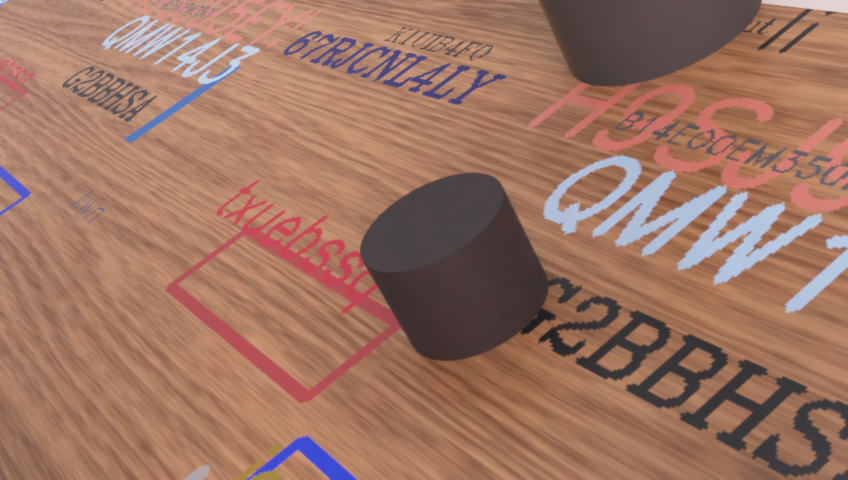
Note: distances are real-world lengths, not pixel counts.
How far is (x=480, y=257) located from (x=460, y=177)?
0.098ft

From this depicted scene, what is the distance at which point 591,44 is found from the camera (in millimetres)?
354

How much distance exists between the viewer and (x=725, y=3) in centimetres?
34.6

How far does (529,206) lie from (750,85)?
65 mm

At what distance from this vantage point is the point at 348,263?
1.133 ft

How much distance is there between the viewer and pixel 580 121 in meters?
0.352

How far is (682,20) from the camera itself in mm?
343

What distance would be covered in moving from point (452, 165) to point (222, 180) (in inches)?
4.03

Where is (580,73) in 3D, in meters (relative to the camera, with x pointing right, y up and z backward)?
(0.046, 0.049, -0.368)

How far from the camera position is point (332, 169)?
399 mm

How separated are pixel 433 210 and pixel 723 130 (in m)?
0.079

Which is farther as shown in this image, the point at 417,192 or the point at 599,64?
the point at 599,64

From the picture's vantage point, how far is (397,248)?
28.3cm

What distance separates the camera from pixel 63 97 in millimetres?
600

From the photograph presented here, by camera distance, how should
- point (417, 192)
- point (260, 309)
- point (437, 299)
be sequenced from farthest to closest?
point (260, 309) > point (417, 192) > point (437, 299)

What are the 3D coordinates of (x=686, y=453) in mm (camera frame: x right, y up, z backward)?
(48, -39, -231)

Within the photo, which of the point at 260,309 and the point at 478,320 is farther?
the point at 260,309

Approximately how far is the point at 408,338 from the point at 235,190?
143mm

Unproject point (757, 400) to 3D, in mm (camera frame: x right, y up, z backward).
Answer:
(62, -30, -234)

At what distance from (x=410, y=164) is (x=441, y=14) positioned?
0.356 ft

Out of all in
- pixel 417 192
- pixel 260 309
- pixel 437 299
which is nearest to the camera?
pixel 437 299

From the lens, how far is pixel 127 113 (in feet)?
1.763

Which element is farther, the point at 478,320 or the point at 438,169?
the point at 438,169
